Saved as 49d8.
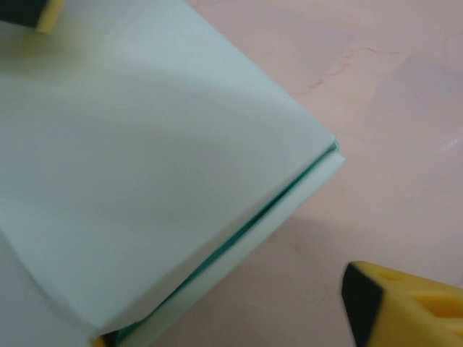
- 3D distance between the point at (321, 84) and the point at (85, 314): 226 mm
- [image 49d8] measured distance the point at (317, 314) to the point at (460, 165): 189 mm
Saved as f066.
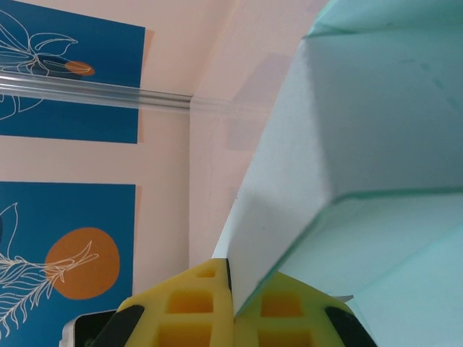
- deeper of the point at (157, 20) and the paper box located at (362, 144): The point at (157, 20)
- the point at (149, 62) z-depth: 622 mm
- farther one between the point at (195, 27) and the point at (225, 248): The point at (195, 27)
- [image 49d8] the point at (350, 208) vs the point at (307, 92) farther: The point at (307, 92)
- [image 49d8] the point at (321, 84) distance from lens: 234 mm
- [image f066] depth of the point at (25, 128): 667 mm
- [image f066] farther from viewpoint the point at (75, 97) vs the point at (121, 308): The point at (75, 97)
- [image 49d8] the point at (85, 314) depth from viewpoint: 70 mm
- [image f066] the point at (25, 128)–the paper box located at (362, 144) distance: 806 mm
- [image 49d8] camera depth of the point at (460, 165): 232 mm
